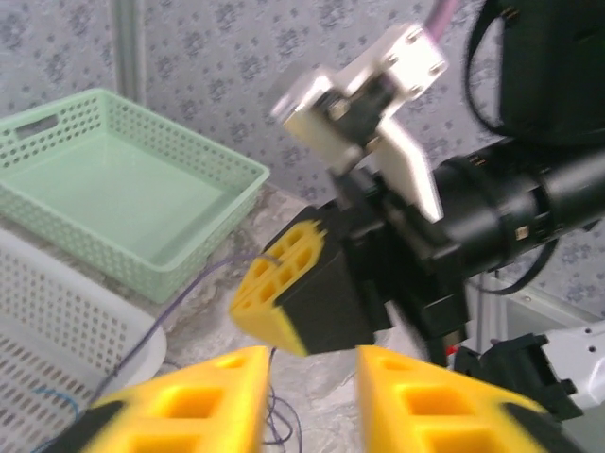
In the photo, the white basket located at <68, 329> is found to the left of the gripper.
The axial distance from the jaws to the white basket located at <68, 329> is 21 centimeters.
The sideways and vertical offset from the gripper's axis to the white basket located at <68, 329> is 24 centimeters left and 17 centimeters down.
